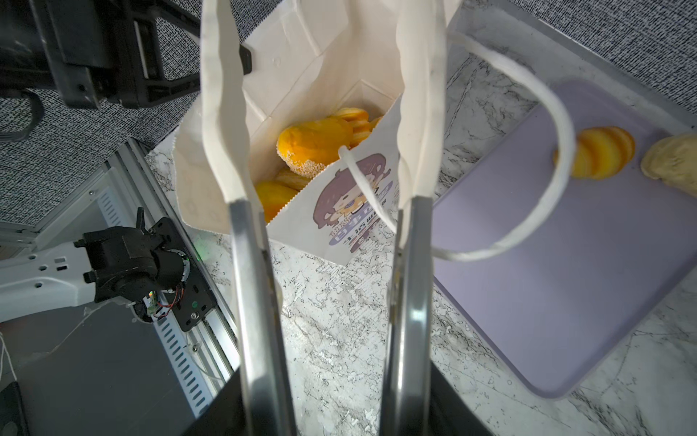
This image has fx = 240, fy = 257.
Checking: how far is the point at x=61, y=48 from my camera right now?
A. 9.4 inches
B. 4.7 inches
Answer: B. 4.7 inches
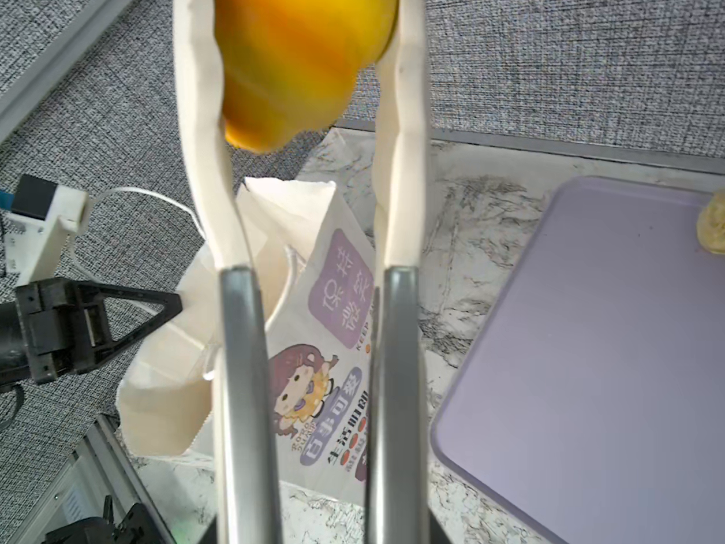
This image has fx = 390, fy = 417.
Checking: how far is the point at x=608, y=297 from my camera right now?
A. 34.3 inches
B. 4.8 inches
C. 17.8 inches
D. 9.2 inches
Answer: C. 17.8 inches
